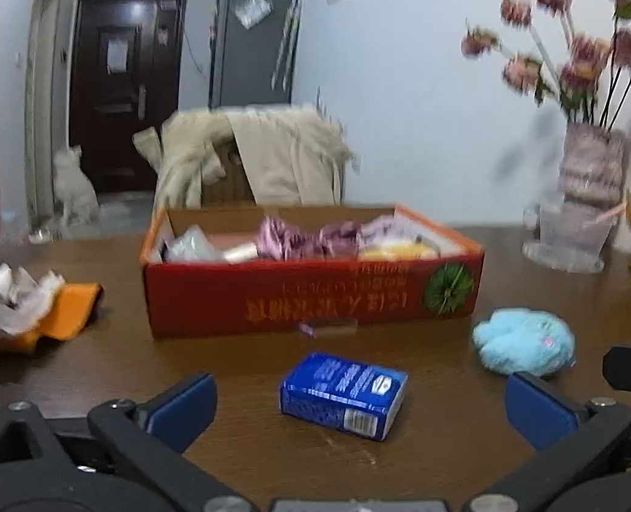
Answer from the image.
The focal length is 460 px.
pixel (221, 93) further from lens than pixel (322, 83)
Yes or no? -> Yes.
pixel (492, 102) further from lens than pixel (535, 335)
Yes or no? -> Yes.
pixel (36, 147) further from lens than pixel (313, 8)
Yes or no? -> Yes.
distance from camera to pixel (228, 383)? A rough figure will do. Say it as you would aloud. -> One foot.
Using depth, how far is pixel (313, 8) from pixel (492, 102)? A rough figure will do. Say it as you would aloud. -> Six feet.
